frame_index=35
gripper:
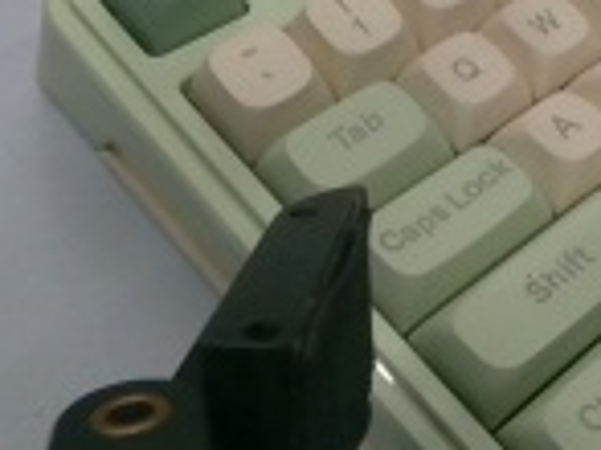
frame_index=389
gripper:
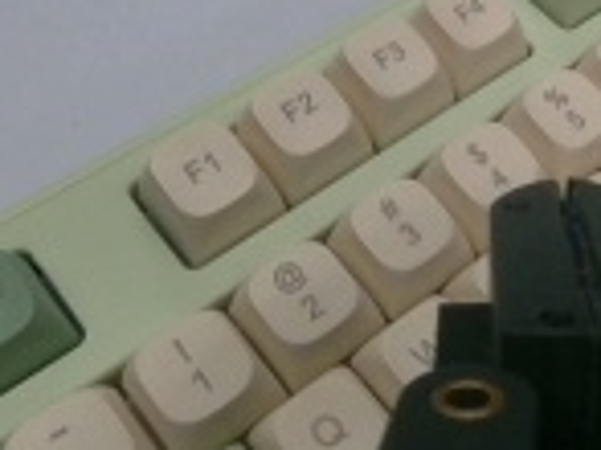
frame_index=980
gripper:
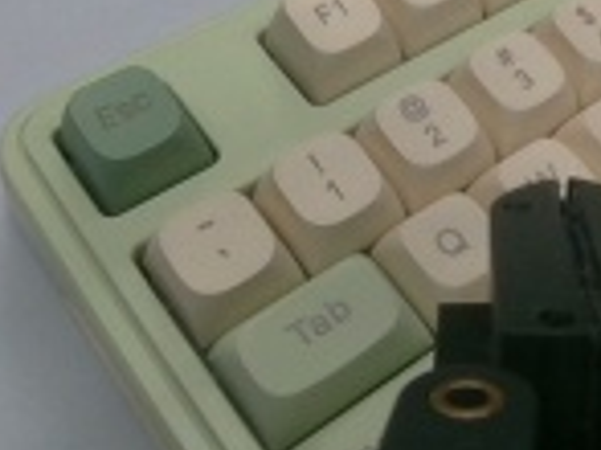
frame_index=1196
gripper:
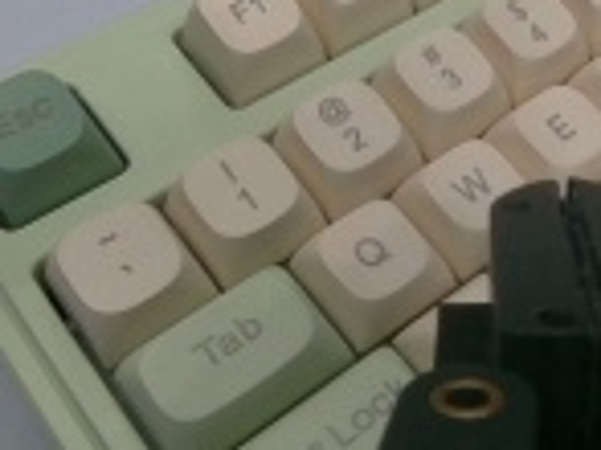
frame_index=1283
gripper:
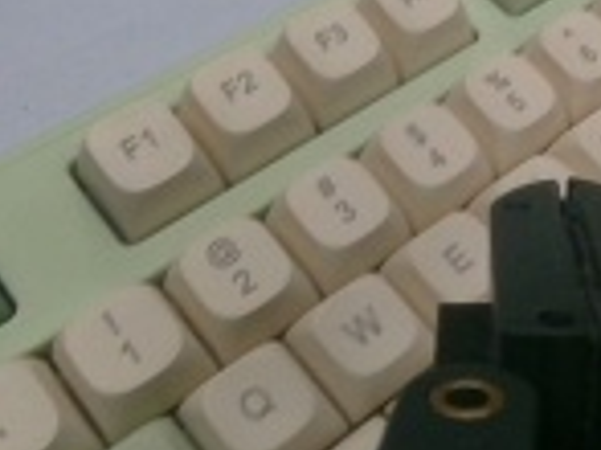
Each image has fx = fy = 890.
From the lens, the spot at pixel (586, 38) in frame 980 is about 14.8 cm away.
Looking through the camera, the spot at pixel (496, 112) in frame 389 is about 15.9 cm away.
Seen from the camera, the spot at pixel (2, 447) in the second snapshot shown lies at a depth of 13.1 cm.
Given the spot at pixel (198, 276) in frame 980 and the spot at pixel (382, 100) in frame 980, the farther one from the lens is the spot at pixel (382, 100) in frame 980.
